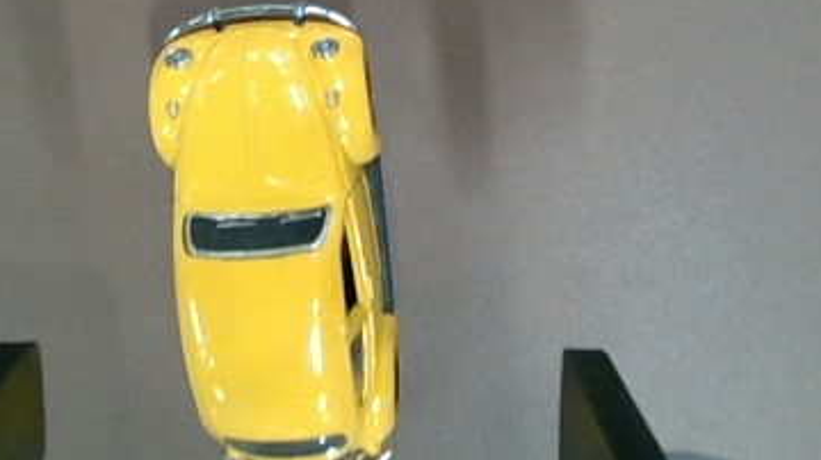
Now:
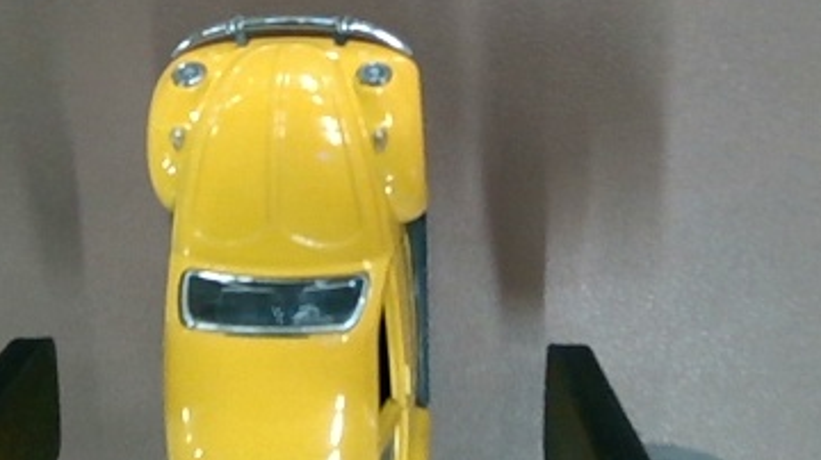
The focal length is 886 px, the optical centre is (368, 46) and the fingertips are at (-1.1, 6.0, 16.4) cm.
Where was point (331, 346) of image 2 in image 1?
[304, 263]
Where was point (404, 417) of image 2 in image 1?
[370, 318]
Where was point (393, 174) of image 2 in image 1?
[346, 126]
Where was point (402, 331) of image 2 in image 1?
[363, 249]
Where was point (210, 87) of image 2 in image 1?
[196, 67]
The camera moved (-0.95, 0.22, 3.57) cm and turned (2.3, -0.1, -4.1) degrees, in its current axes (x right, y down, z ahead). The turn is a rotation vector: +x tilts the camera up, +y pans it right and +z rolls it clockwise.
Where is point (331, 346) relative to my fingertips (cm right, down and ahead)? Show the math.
In image 1: (304, 263)
Lens distortion: small
Without the rotation = (304, 263) rotated by (-2.3, 0.1, 4.1) degrees = (288, 296)
Shift in y = 296 - 346 = -50 px
Pixels from centre = 296 - 46 = 250 px
Depth = (focal length * move down - pixels from centre * move ahead) / shift = (886 * 0.22 - 250 * 3.57) / (-50) = (194.92 - 892.5) / (-50) = -697.58 / (-50) = 14.0 cm
Right of the camera = (x - centre x) * depth / focal length = (331 - 368) * 14.0 / 886 = -0.6 cm
Down from the camera = (y - centre y) * depth / focal length = (346 - 46) * 14.0 / 886 = 4.7 cm
Offset = (right, down, depth) - fingertips = (-0.6, 4.7, 14.0) - (-1.1, 6.0, 16.4) = (0.5, -1.3, -2.4) cm
Is that point where the fingertips would close? maybe
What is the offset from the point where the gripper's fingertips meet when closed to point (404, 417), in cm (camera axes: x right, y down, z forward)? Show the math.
In image 1: (370, 318)
Lens distortion: small
Without the rotation = (370, 318) rotated by (-2.3, 0.1, 4.1) degrees = (351, 357)
Shift in y = 357 - 417 = -60 px
Pixels from centre = 357 - 46 = 311 px
Depth = (focal length * move down - pixels from centre * move ahead) / shift = (886 * 0.22 - 311 * 3.57) / (-60) = (194.92 - 1110.27) / (-60) = -915.35 / (-60) = 15.3 cm
Right of the camera = (x - centre x) * depth / focal length = (404 - 368) * 15.3 / 886 = 0.6 cm
Down from the camera = (y - centre y) * depth / focal length = (417 - 46) * 15.3 / 886 = 6.4 cm
Offset = (right, down, depth) - fingertips = (0.6, 6.4, 15.3) - (-1.1, 6.0, 16.4) = (1.7, 0.4, -1.1) cm
Is that point where the fingertips would close? yes
